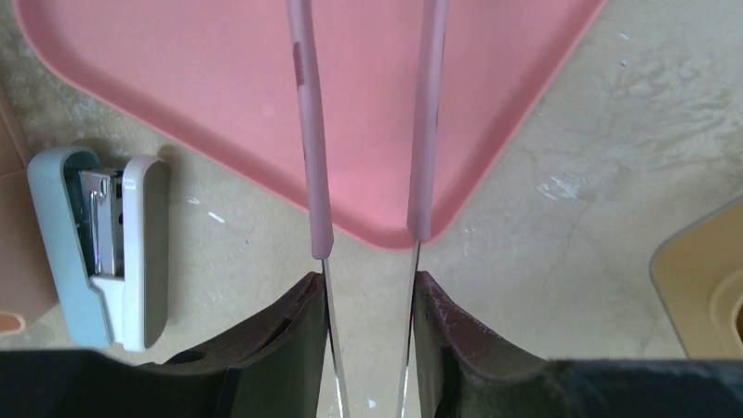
left or right for the pale blue stapler near (108,246) Answer: Pretty sure it's left.
How far in the gripper's pointing direction does the pale blue stapler near (108,246) lie beyond the fingertips? Report lengths in centimetres. Answer: 3.4 centimetres or so.
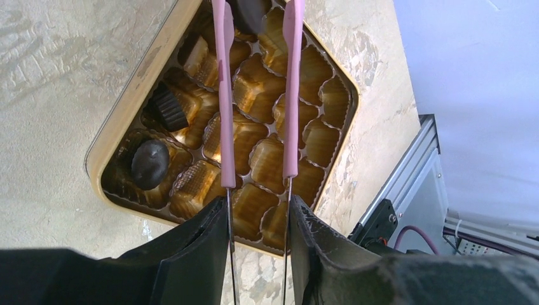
left or right for the box near (127,108) Answer: Pretty sure it's left.
How far in the gripper's pointing direction does the box near (127,108) lie beyond the fingertips? Report lengths in centimetres. Answer: 4.4 centimetres or so.
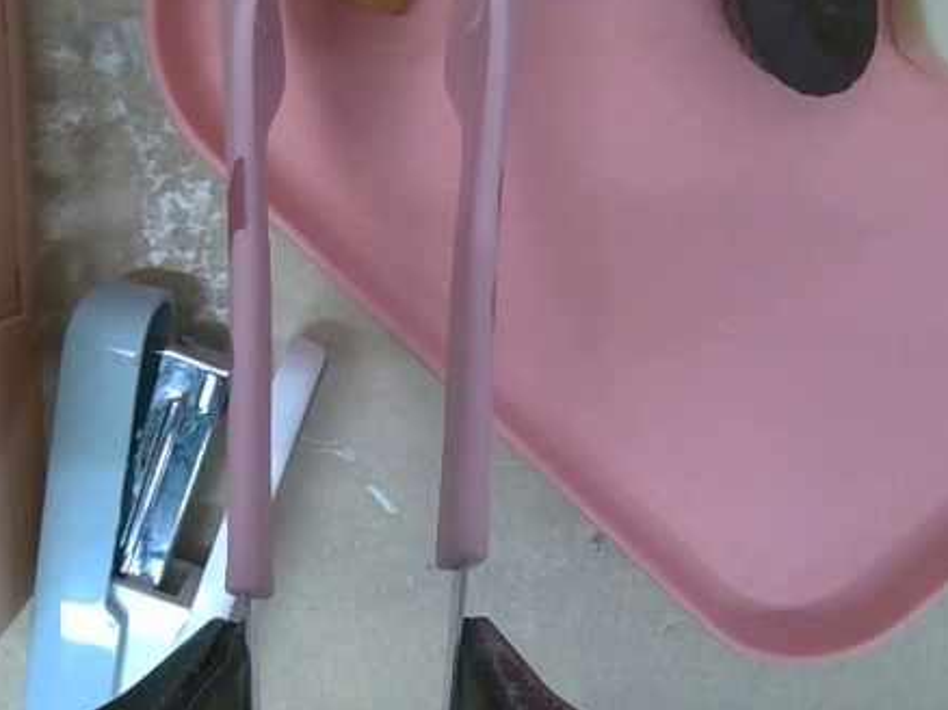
left or right for the white stapler near (122,494) Answer: Pretty sure it's left.
How far in the gripper's pointing direction does the pink tray near (771,386) lie beyond the fingertips? Report lengths in centimetres. Answer: 7.7 centimetres or so.
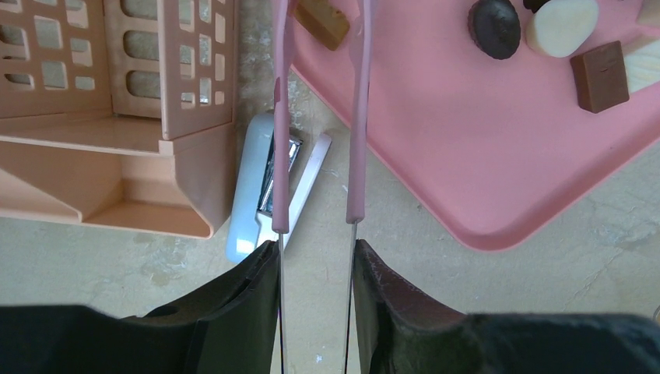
left or right for the pink tray near (467,156) Answer: Pretty sure it's right.
How far in the gripper's pointing direction does the pink tray near (467,156) lie beyond the fingertips? Report lengths in centimetres. Answer: 8.7 centimetres or so.
